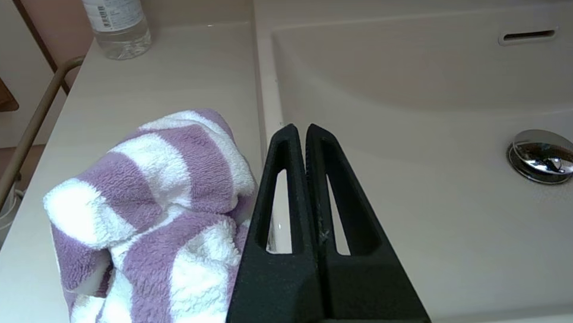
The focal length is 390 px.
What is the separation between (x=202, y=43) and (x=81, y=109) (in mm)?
185

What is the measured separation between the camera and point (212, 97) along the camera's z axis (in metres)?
0.452

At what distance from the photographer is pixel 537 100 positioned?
0.476 meters

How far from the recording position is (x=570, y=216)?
1.237 ft

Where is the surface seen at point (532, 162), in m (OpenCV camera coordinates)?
(0.255, 0.001, 0.411)

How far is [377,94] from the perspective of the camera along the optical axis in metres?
0.478

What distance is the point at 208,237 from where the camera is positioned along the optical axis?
0.654 feet

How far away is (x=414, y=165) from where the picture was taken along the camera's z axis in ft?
1.379

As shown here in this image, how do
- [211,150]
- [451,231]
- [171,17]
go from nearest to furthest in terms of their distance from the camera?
[211,150] < [451,231] < [171,17]

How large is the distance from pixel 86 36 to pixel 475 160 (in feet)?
1.900

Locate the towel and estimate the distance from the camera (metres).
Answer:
(154, 222), 0.211 metres

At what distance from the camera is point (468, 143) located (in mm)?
441

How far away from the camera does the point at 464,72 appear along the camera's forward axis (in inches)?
18.44

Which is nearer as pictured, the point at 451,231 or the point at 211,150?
the point at 211,150

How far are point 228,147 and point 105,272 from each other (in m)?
0.103

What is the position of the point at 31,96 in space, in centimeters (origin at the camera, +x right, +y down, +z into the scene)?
(-46.0, -11.7, 66.8)

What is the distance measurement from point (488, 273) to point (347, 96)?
245 mm

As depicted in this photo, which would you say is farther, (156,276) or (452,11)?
(452,11)
